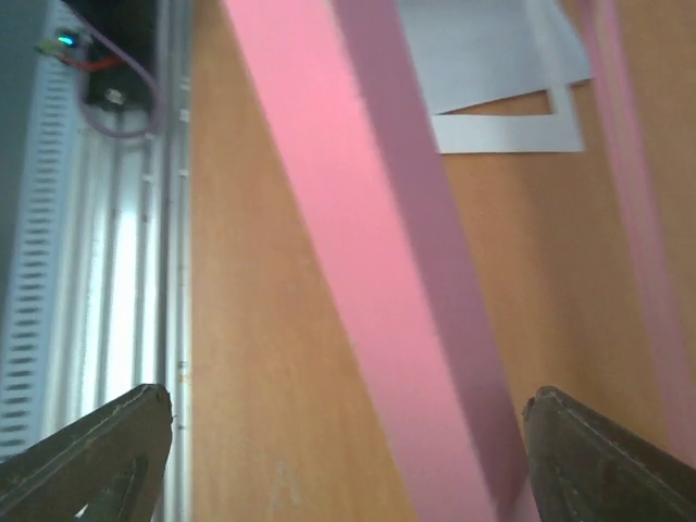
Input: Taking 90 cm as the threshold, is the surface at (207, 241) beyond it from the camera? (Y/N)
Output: N
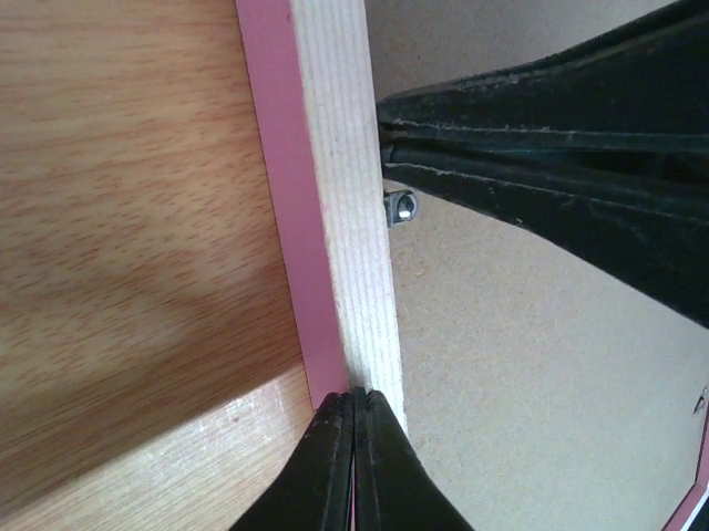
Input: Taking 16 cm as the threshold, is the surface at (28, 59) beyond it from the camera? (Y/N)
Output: N
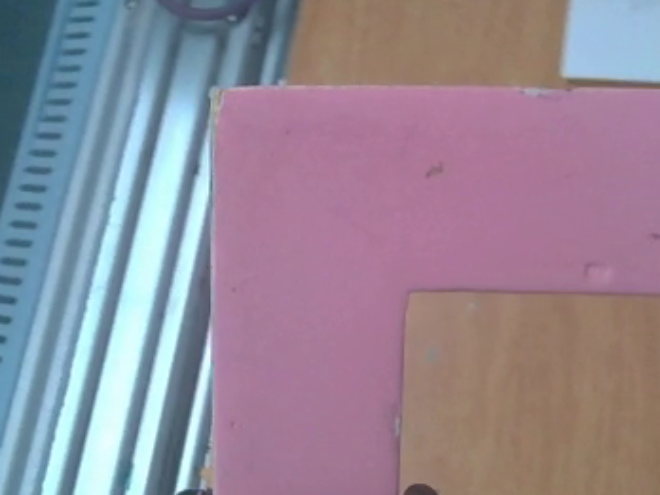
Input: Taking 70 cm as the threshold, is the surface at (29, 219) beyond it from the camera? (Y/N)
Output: N
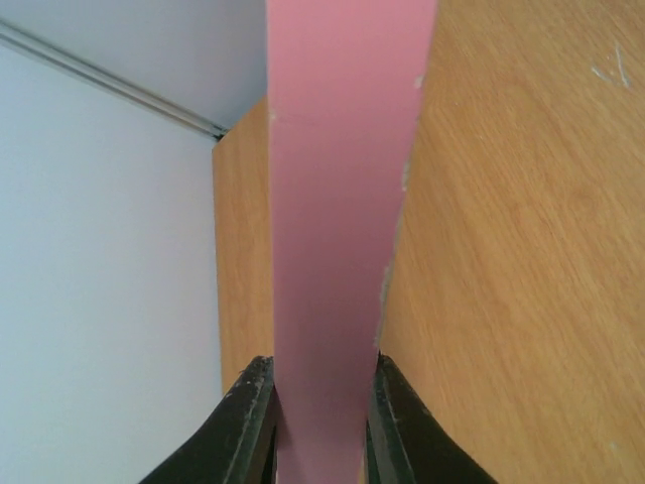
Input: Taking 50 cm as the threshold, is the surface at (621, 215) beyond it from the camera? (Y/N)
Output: N
